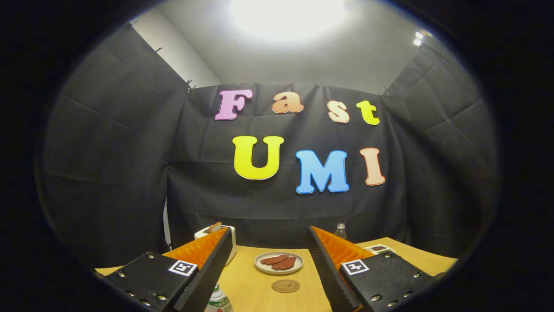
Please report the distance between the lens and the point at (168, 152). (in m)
0.874 meters.
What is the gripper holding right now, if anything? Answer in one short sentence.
The gripper isn't holding anything.
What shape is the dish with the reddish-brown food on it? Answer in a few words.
Round.
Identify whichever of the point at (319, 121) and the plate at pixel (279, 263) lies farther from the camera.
The point at (319, 121).
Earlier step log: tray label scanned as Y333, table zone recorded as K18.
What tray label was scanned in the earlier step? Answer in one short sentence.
The tray label was scanned as Y333.
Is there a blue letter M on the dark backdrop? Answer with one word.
Yes
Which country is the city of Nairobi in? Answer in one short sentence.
Nairobi is in Kenya.
